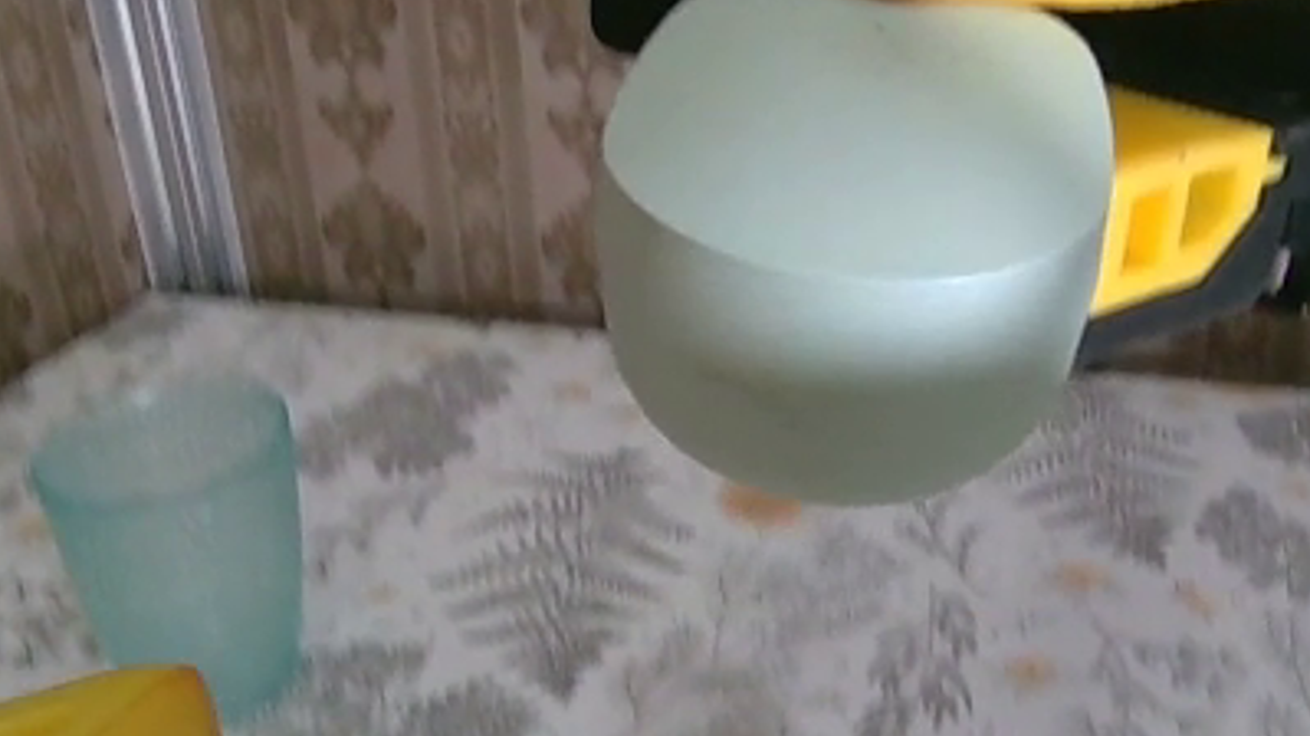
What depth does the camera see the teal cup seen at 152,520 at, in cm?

Approximately 37.7 centimetres.

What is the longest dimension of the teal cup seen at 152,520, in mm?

Somewhere around 114 millimetres.

